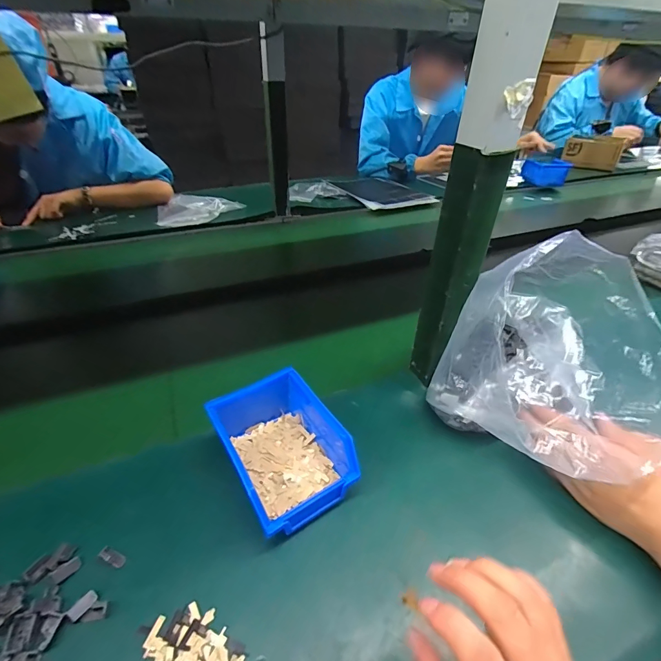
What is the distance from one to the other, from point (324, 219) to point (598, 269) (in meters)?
0.79

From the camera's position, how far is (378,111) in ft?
4.50

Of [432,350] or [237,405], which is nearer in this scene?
[237,405]

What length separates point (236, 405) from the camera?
16.25 inches

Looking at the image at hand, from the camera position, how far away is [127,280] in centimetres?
88.8

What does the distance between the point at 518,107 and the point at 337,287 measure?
48.1 cm

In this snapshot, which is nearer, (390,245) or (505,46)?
(505,46)

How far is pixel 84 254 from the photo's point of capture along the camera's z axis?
86.0cm

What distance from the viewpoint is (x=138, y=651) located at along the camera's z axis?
294 millimetres

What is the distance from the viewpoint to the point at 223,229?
3.125 feet

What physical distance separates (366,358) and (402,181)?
944 mm

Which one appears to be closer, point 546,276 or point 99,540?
point 99,540

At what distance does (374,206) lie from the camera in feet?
3.51

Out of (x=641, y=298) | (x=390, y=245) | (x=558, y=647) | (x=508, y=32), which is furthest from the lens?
(x=390, y=245)

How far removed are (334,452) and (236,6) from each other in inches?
33.13

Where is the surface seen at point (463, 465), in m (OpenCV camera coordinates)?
(0.152, 0.154, 0.432)

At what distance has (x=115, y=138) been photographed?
998 mm

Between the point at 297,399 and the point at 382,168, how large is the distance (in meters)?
1.12

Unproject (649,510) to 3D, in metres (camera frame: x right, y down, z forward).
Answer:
(0.294, 0.167, 0.350)

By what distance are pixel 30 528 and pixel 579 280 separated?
62.1cm

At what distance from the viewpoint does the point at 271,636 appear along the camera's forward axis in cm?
30.6

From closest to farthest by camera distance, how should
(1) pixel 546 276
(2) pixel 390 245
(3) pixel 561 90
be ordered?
(1) pixel 546 276 < (2) pixel 390 245 < (3) pixel 561 90

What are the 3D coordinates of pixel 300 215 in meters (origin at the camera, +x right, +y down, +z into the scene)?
(-0.082, -0.311, 1.031)
